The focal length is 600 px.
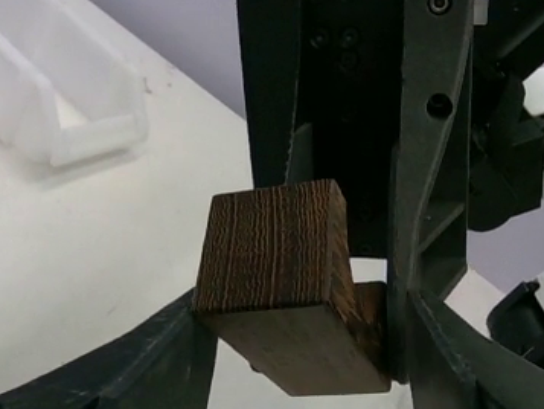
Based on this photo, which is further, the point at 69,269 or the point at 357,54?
the point at 69,269

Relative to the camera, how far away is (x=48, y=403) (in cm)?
7.9

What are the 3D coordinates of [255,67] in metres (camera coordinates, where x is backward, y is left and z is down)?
(-0.214, 0.005, -0.048)

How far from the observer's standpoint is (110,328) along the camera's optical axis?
457mm

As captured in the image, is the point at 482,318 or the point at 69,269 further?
the point at 482,318

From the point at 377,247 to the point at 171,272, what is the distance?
0.332 metres

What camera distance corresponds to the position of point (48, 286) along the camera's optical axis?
460 millimetres

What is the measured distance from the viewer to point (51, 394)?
0.278ft

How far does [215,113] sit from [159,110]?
0.090 metres

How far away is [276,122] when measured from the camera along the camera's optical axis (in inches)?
8.32

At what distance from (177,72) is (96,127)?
28.9 cm

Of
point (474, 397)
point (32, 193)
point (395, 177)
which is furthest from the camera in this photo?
point (32, 193)

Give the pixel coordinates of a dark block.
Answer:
[293,290]

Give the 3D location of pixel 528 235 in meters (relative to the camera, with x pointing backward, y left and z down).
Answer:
(-0.772, -0.347, 0.042)

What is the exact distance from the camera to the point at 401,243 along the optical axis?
176 mm

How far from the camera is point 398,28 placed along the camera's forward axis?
21.1 centimetres

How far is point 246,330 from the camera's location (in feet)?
0.449

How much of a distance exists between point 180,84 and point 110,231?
313 mm
